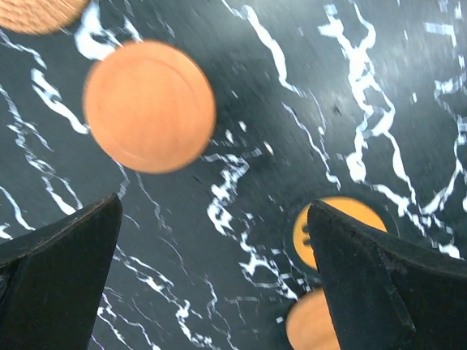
### Suppose a fan blew on the orange disc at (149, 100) from the side that faces the centre of the picture. Which way would it get pushed, right or left?
left

### Trimming one side off the image so that the orange disc is cut out, which side goes, the right or left?
left

